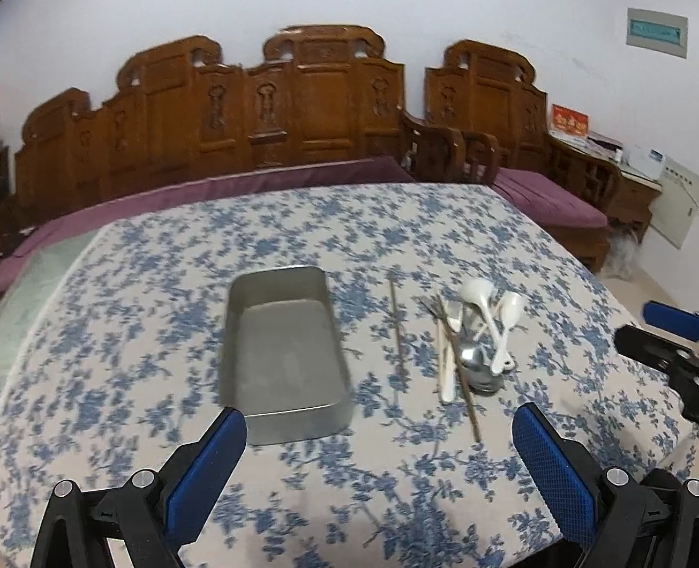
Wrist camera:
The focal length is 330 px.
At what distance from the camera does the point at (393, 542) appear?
204mm
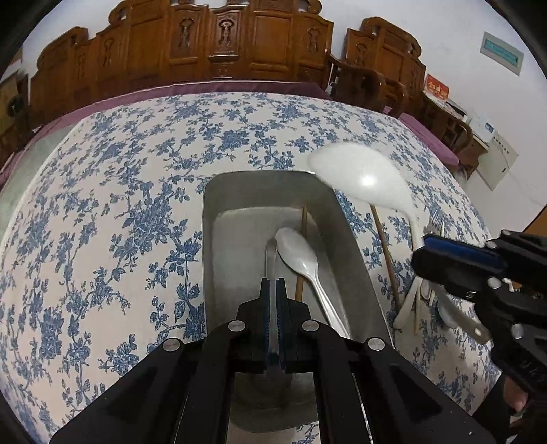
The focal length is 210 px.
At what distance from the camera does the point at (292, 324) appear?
85mm
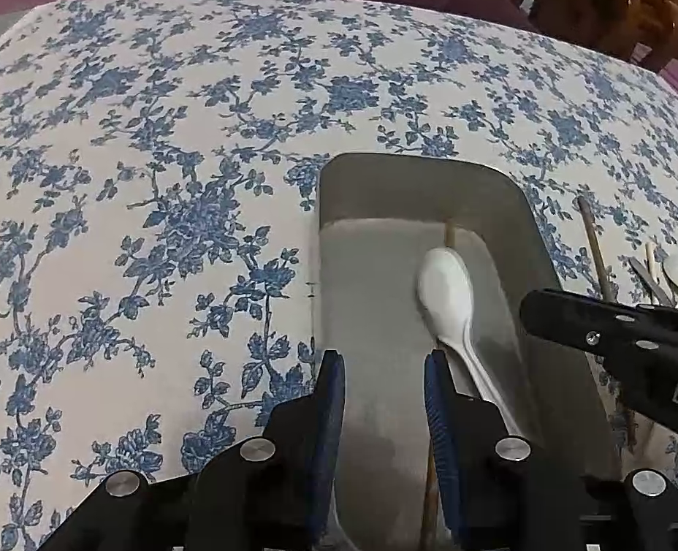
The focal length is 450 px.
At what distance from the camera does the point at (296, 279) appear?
259mm
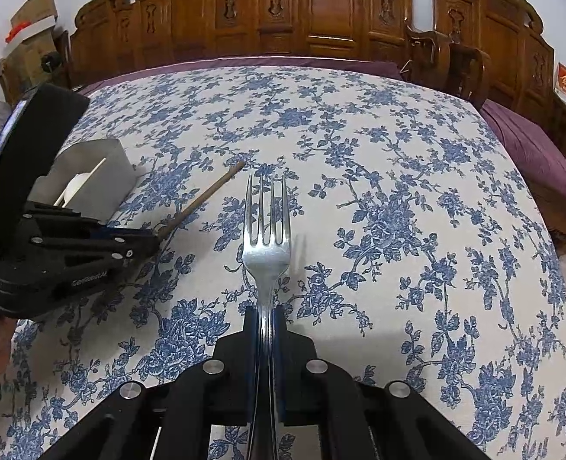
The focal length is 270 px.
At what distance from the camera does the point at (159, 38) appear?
1063mm
